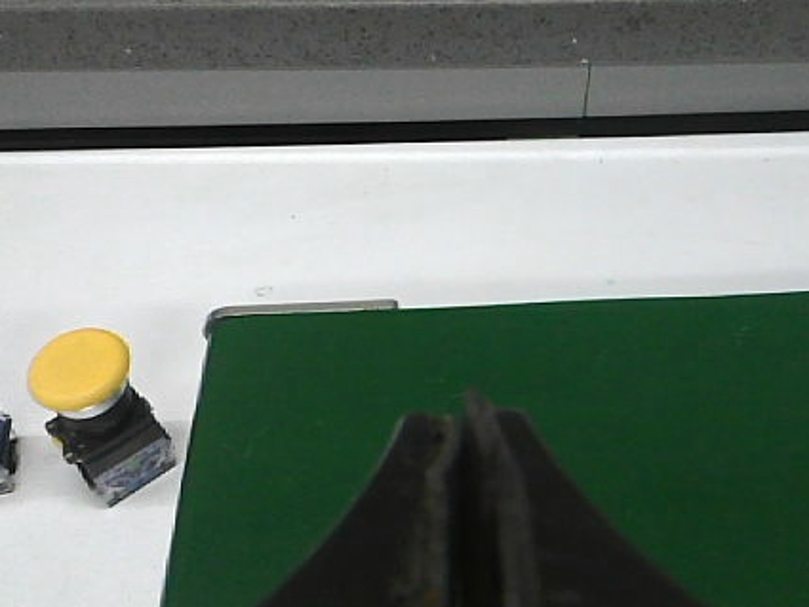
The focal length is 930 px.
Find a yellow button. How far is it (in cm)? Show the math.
Location: (80, 368)
Edge pixels: (29, 370), (128, 370)
Apparent size = 128 - 29 = 99 px
Real size ≈ 3.7 cm
Distance = focal length × real size / apparent size = 930 × 3.7 / 99 = 34.8 cm
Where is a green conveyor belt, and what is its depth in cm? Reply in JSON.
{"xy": [707, 419], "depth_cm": 34.6}
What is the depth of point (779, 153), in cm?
54.9
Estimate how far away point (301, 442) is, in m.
0.343
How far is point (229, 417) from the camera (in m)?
0.351
